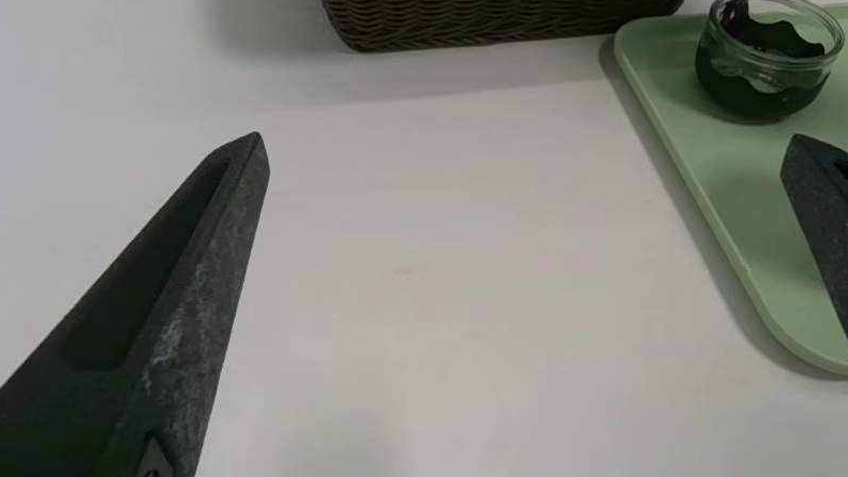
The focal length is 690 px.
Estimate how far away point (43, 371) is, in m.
0.070
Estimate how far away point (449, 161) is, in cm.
37.6
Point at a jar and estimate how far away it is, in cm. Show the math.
Position in the image: (782, 65)
Edge pixels: (704, 29), (824, 80)
Apparent size = √((824 − 704)² + (80 − 29)²) = 130 px
Actual size ≈ 7.0 cm
Distance from the camera = focal length × actual size ÷ apparent size = 690 × 7.0 ÷ 130 = 37.2 cm
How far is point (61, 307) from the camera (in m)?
0.308
